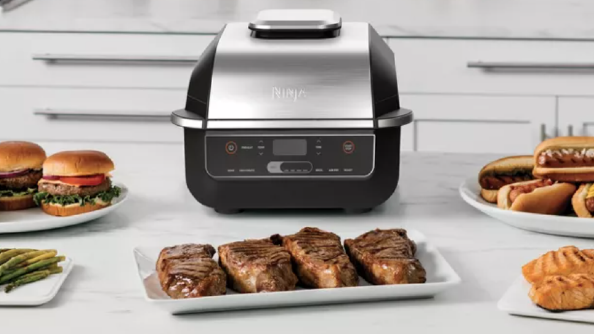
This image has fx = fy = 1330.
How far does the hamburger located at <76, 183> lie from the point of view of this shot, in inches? 74.9 in or so.
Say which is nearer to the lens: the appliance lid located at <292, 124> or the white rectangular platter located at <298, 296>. The white rectangular platter is the nearer one.
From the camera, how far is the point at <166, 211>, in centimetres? The camera is 194.6 cm from the point at <166, 211>.
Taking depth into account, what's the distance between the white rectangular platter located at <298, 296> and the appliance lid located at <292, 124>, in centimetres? About 41.5 cm.
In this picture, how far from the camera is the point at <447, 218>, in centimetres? Its depth is about 191.0 cm.
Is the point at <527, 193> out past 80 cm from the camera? Yes
